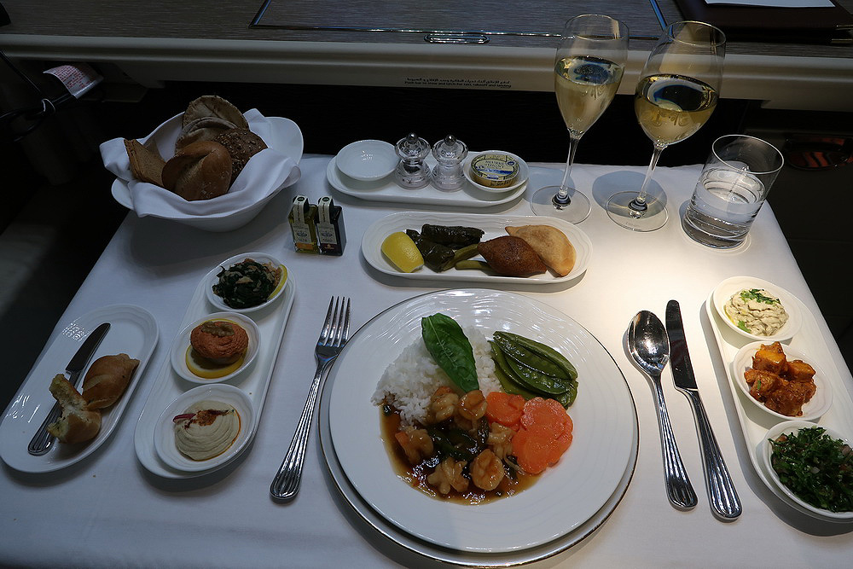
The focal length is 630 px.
Question: Measure the dinner knife @ 705,433 to the small white rectangular tray @ 244,382, straight line.
A) 40.0 centimetres
B) 14.1 centimetres
C) 23.7 centimetres
Answer: A) 40.0 centimetres

Question: Please tell me the depth of the dinner knife @ 705,433 as seen from the camera.
A) 447.7 centimetres
B) 52.5 centimetres
C) 219.2 centimetres
D) 107.3 centimetres
Answer: B) 52.5 centimetres

Question: How much jaw opening does the small white rectangular tray @ 244,382 require?
A) 17.9 centimetres
B) 10.4 centimetres
C) 30.8 centimetres
D) 6.1 centimetres
Answer: B) 10.4 centimetres

Question: What is the distance between the camera and the small white rectangular tray @ 244,382?
A) 56.3 centimetres
B) 18.0 centimetres
C) 31.9 centimetres
Answer: A) 56.3 centimetres

Question: Estimate the distance from the camera to the dinner fork @ 324,360.
A) 7.3 centimetres
B) 57.3 centimetres
C) 28.9 centimetres
D) 14.6 centimetres
Answer: B) 57.3 centimetres

Question: What's the physical length of the dinner fork @ 324,360?
A) 32.0 centimetres
B) 55.5 centimetres
C) 18.4 centimetres
D) 10.6 centimetres
Answer: C) 18.4 centimetres

Question: what length is the dinner knife @ 705,433
A) 18.6 centimetres
B) 10.3 centimetres
C) 33.5 centimetres
D) 5.7 centimetres
Answer: A) 18.6 centimetres

